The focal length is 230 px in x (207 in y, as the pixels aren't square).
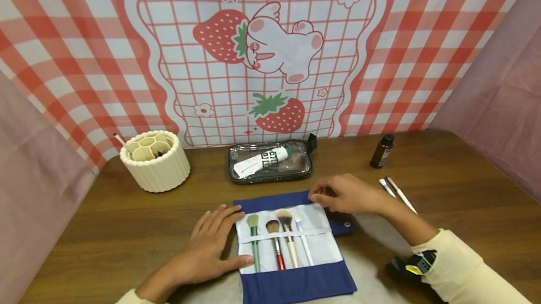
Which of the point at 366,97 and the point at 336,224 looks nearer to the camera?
the point at 336,224

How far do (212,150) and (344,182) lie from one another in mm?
394

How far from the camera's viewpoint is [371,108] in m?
0.644

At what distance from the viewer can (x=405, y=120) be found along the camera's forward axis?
0.684 m

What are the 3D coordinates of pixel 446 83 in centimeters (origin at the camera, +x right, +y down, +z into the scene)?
(44.9, -19.5, 60.6)

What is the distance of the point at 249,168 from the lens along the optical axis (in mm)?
568

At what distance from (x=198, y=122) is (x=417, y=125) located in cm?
63.2

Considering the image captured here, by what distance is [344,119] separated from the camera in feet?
2.174

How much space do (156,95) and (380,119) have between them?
60.0 centimetres

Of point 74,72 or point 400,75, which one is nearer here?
point 74,72

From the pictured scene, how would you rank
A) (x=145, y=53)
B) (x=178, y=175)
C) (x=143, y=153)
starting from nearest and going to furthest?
(x=145, y=53) < (x=143, y=153) < (x=178, y=175)

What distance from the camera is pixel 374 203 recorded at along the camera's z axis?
1.248 feet

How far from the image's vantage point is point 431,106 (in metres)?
0.657

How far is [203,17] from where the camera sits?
39.8cm

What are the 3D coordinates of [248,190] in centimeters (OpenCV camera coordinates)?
(-5.3, 10.1, 54.7)

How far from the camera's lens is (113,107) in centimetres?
52.3

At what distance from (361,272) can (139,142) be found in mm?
517

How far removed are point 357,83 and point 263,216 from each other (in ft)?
1.368

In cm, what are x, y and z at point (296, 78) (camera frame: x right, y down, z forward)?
(5.8, -18.2, 51.4)

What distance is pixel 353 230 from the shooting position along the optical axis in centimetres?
46.5

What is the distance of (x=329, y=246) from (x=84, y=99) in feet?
2.025

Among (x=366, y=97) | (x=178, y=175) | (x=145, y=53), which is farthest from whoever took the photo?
(x=366, y=97)

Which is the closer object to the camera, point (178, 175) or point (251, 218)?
point (251, 218)
